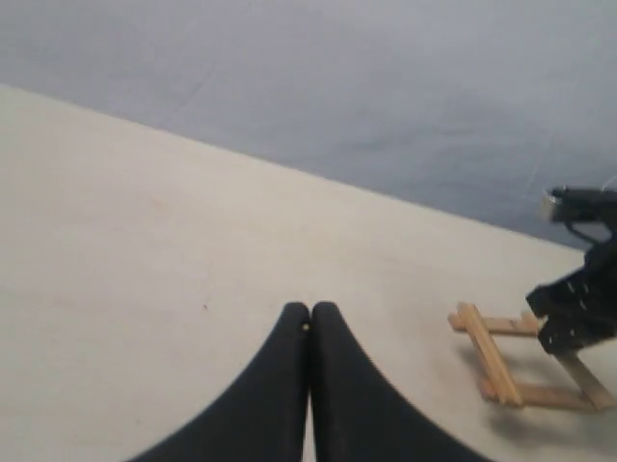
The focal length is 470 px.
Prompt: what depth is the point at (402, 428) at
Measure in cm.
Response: 6.7 cm

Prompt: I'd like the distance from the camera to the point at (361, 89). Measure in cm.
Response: 77.1 cm

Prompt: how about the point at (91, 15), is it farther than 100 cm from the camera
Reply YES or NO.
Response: NO

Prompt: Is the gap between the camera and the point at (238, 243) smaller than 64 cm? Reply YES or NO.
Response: YES

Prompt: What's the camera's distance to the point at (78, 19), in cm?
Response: 68.2 cm

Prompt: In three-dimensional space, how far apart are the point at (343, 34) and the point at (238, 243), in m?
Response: 0.407 m

